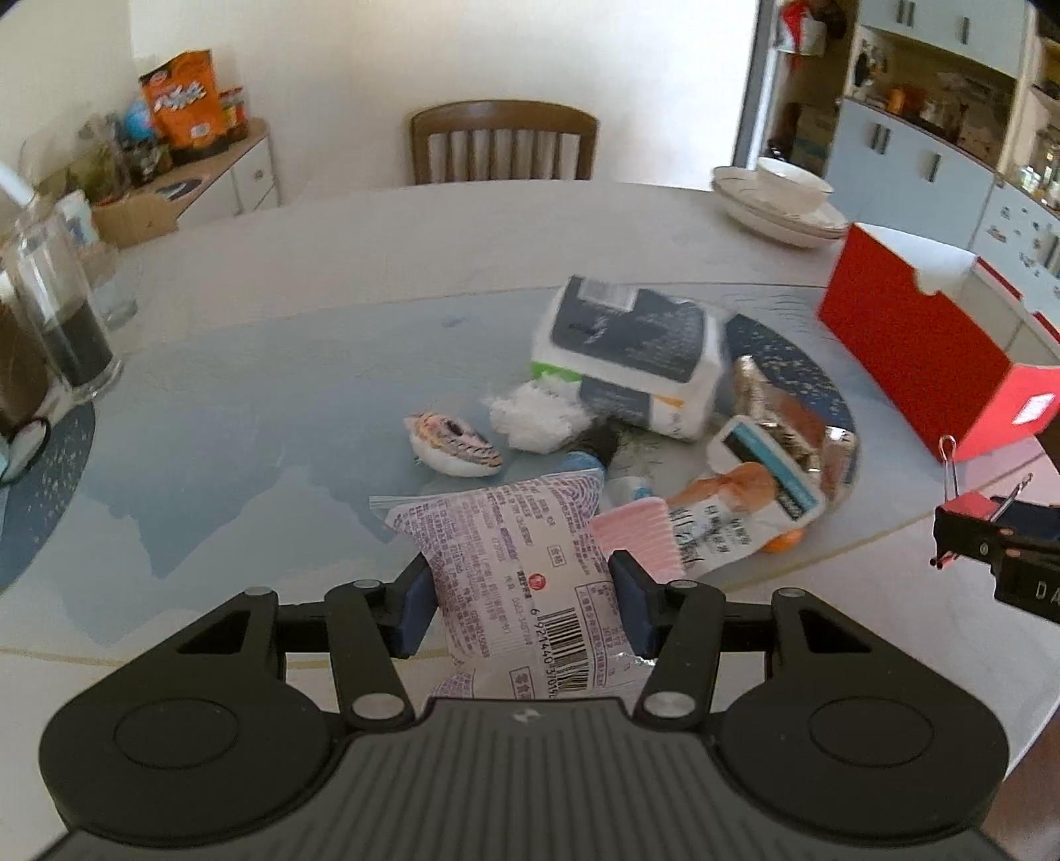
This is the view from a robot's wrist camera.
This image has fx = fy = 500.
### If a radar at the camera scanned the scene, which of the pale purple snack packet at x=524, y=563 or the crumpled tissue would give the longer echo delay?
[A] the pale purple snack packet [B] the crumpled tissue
[B]

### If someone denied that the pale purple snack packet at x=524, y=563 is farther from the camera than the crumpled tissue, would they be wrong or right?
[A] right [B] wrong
[A]

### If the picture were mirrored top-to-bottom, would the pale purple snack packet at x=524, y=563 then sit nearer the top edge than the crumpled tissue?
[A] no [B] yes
[B]

